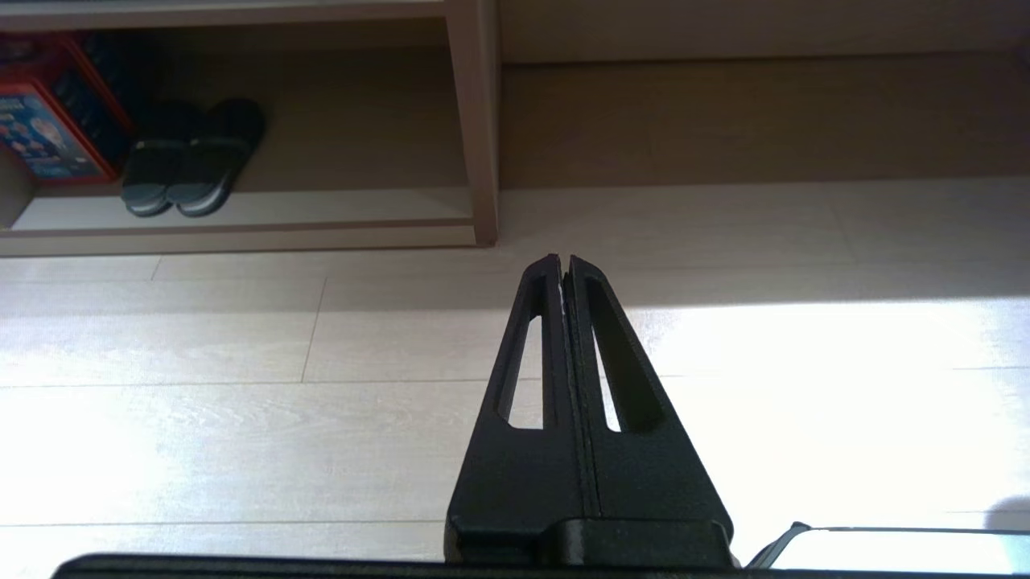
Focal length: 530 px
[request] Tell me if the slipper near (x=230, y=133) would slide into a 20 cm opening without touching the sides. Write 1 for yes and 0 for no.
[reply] 1
